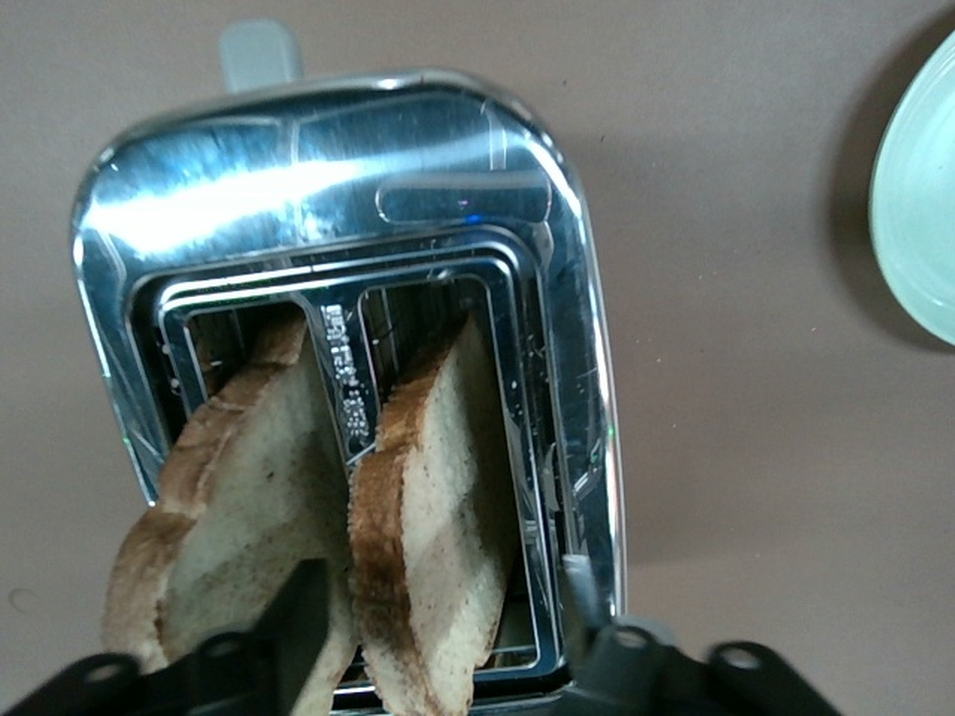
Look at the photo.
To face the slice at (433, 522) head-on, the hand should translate 0 cm left and 2 cm up.
